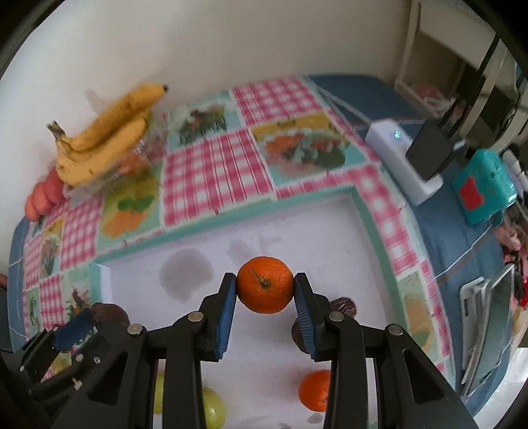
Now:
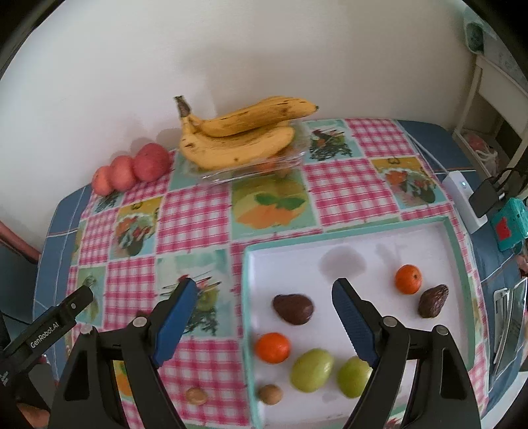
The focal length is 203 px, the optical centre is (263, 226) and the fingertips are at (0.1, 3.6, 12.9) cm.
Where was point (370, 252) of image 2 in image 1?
[221, 253]
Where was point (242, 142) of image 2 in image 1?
[99, 150]
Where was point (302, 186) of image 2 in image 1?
[158, 181]
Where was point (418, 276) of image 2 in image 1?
[277, 283]
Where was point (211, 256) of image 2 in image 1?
[87, 270]
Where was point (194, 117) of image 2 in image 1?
[65, 138]
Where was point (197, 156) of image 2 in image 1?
[67, 176]
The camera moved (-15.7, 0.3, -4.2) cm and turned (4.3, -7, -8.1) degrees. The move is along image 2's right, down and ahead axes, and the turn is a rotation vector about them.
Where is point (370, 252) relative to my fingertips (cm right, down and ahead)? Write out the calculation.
Match in image 1: (221, 253)
Lens distortion: too large to triangulate
Depth: about 22.9 cm
Right of the camera: about 13.6 cm
Down from the camera: about 3.3 cm
Offset = (right, down, depth) - fingertips = (13.6, 3.3, 22.9) - (0.1, 3.6, 12.9) = (13.5, -0.3, 10.0) cm
If I closed now, would that point be between the fingertips? no
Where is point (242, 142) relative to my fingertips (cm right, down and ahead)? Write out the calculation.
Match in image 1: (99, 150)
Lens distortion: too large to triangulate
Depth: about 27.4 cm
Right of the camera: about -3.0 cm
Down from the camera: about -12.2 cm
Offset = (right, down, depth) - fingertips = (-3.0, -12.2, 27.4) - (0.1, 3.6, 12.9) = (-3.1, -15.8, 14.5) cm
If I closed now, would that point be between the fingertips? no
